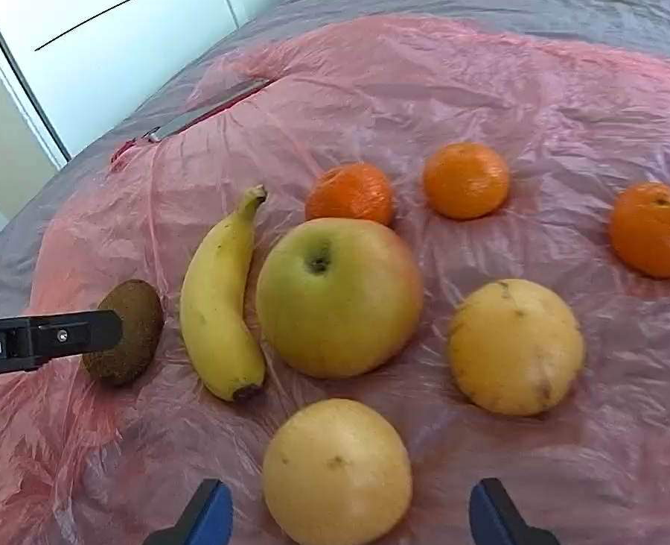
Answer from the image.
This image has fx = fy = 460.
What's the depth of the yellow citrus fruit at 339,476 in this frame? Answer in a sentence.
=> The yellow citrus fruit at 339,476 appears at a camera distance of 127 millimetres.
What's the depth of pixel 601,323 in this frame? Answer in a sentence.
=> Pixel 601,323 appears at a camera distance of 166 millimetres.
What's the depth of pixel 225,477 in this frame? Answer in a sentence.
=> Pixel 225,477 appears at a camera distance of 165 millimetres.
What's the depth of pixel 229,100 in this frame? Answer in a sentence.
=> Pixel 229,100 appears at a camera distance of 519 millimetres.
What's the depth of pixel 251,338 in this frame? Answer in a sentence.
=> Pixel 251,338 appears at a camera distance of 203 millimetres.
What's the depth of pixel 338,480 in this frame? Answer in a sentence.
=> Pixel 338,480 appears at a camera distance of 126 millimetres.
